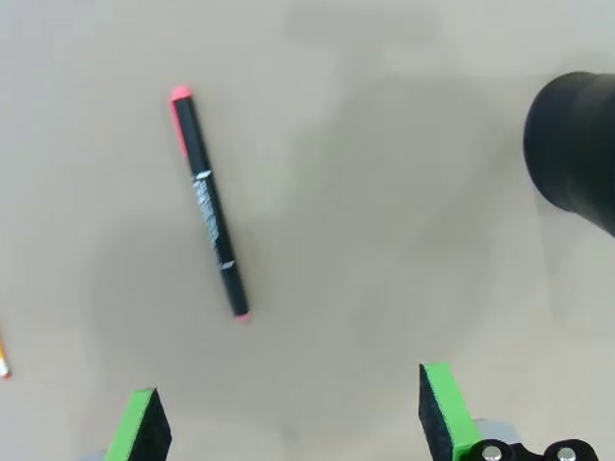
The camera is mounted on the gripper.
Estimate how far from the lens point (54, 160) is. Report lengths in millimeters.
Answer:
It's roughly 259 mm from the lens.
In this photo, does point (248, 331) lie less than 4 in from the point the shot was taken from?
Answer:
No.
